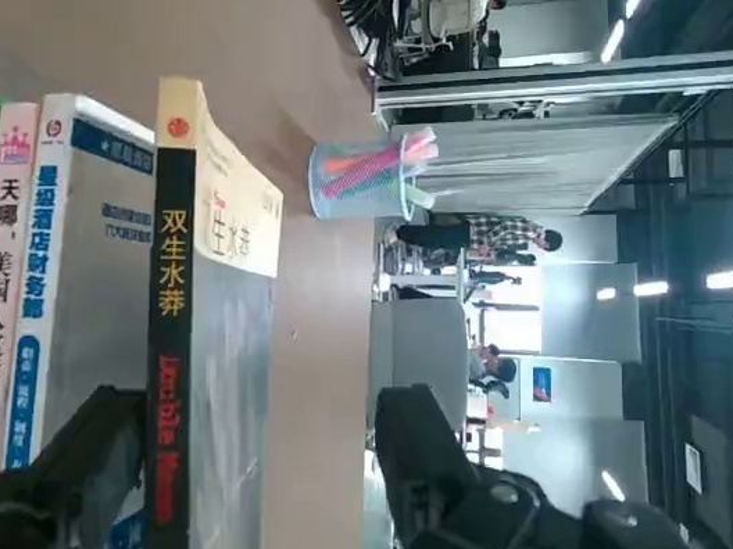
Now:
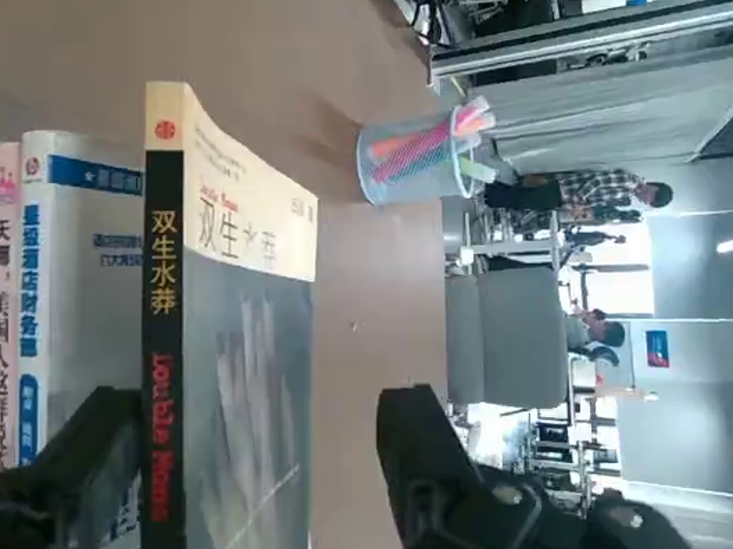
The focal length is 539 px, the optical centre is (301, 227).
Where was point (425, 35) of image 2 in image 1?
[372, 66]
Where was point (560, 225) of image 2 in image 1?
[466, 262]
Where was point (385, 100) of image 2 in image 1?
[335, 121]
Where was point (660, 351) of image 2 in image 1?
[544, 387]
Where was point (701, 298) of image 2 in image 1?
[582, 340]
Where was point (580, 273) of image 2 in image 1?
[480, 310]
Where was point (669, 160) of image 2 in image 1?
[563, 211]
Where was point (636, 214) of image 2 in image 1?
[532, 258]
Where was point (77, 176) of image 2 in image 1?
[94, 144]
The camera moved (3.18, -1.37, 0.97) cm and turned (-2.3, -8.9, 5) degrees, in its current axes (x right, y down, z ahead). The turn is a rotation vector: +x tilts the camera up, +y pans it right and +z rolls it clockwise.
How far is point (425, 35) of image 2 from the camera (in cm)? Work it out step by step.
Same point in image 1: (372, 66)
Lens distortion: small
Without the rotation = (372, 66) rotated by (2.3, 8.9, -5) degrees = (445, 27)
Shift in x = 445 - 425 = 20 px
Pixels from centre = 445 - 301 = 144 px
Depth = (focal length * move right - pixels from centre * move ahead) / shift = (539 * 3.18 - 144 * 0.97) / 20 = (1714.02 - 139.68) / 20 = 1574.34 / 20 = 78.7 cm
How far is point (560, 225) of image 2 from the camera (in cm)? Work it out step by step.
Same point in image 1: (466, 262)
Lens distortion: small
Without the rotation = (466, 262) rotated by (2.3, 8.9, -5) degrees = (564, 223)
Shift in x = 564 - 560 = 4 px, too small to triangulate
Depth by eye ≈ 495.4 cm
